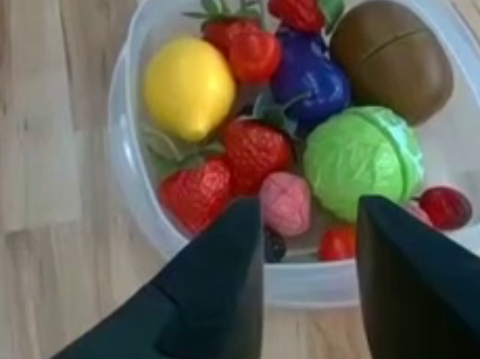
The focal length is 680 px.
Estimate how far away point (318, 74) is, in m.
0.31
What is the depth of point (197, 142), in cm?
32.7
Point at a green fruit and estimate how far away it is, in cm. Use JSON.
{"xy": [364, 155], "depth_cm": 28.8}
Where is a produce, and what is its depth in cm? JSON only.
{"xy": [389, 53], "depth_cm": 31.2}
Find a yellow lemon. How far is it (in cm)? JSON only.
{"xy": [188, 86], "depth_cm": 30.4}
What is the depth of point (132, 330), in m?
0.06
